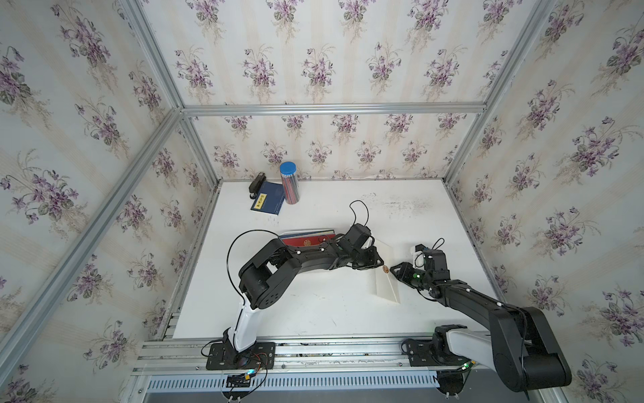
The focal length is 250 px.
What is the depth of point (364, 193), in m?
1.182
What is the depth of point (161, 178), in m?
0.879
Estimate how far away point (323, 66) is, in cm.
88.1
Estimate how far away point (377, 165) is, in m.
1.223
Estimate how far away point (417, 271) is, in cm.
80.5
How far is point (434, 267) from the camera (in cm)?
71.5
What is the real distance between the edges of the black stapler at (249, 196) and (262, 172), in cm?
14.5
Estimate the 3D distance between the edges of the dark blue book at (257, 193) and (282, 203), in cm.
13.1
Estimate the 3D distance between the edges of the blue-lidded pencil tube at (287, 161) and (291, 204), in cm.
20.8
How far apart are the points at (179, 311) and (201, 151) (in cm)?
65.7
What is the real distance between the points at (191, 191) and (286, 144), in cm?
47.0
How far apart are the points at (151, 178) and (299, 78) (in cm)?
63.0
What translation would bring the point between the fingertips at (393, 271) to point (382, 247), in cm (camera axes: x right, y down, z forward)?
-2.6, -7.6, 6.5
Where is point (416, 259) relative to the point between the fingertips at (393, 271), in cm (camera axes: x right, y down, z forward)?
4.6, -6.6, -10.4
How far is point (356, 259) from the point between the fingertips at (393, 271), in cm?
21.8
